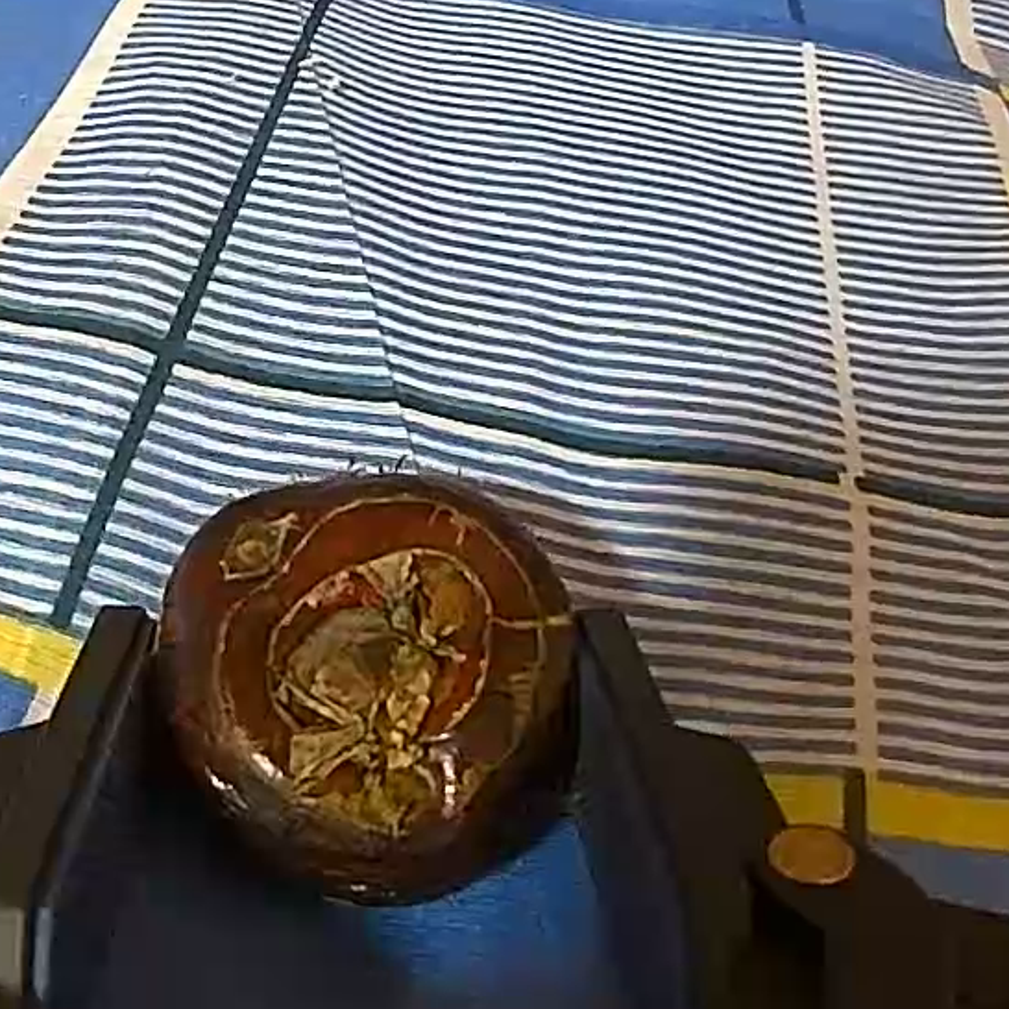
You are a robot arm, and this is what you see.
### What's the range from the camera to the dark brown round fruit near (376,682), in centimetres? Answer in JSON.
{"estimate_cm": 10.2}

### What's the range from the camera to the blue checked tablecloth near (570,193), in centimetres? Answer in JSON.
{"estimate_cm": 18.0}

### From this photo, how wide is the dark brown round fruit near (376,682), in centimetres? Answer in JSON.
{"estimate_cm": 4.0}

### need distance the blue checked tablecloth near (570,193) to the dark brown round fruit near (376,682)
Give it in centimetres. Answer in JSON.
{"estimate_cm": 10.1}

